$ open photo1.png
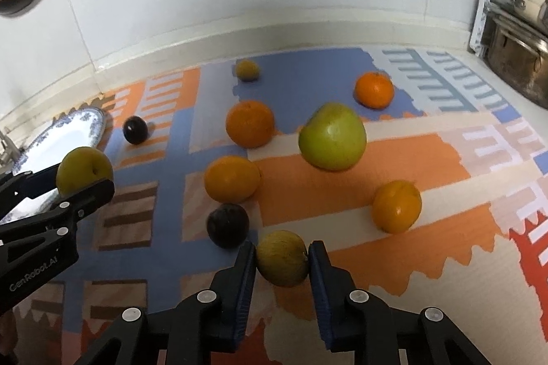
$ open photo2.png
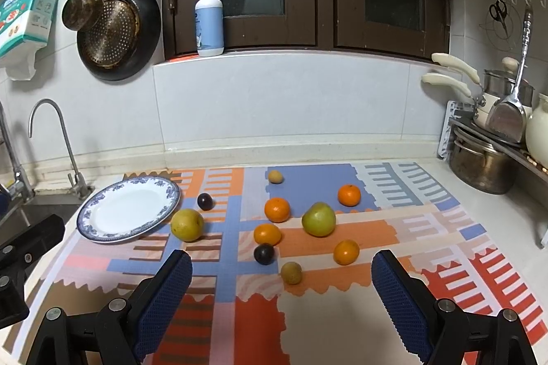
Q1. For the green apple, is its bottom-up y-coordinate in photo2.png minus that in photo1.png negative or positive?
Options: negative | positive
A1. negative

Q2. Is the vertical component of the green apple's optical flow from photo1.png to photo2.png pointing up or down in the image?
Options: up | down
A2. down

